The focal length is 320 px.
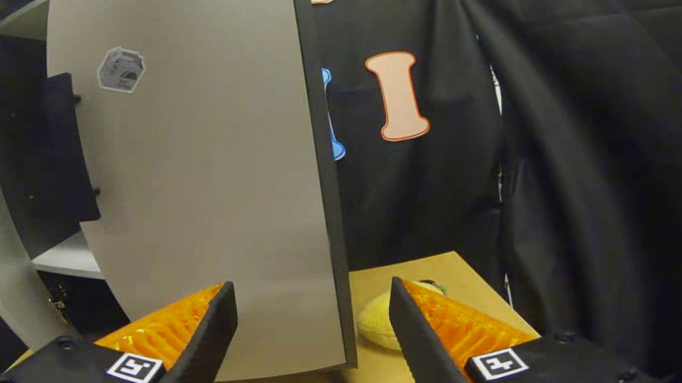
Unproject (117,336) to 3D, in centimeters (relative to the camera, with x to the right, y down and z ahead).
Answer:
(-7.7, 6.3, 8.1)

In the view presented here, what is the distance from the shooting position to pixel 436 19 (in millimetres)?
951

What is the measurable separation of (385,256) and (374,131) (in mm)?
464

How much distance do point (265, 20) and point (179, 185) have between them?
0.595 feet

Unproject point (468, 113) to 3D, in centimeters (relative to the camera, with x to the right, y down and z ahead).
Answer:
(43.7, -28.7, 97.2)

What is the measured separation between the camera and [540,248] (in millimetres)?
819

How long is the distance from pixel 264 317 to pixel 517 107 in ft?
3.09

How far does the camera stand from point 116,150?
229mm

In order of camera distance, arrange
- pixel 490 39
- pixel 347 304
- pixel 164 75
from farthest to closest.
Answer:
1. pixel 490 39
2. pixel 347 304
3. pixel 164 75

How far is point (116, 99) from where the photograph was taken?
0.21 m

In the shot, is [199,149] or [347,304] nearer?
[199,149]

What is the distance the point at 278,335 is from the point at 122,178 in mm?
259

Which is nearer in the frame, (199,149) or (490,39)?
(199,149)

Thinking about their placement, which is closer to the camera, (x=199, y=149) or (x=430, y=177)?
(x=199, y=149)

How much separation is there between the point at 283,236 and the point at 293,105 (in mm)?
137

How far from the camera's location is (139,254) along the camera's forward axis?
0.866 feet

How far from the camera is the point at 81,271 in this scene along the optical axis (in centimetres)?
32.2

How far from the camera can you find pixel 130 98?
21.7cm

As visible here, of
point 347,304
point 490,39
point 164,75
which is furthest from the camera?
point 490,39

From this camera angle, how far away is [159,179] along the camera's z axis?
247 mm

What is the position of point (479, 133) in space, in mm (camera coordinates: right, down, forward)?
(469, -206, 971)

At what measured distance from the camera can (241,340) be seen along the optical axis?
0.33m

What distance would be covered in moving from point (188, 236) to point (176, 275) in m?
0.06
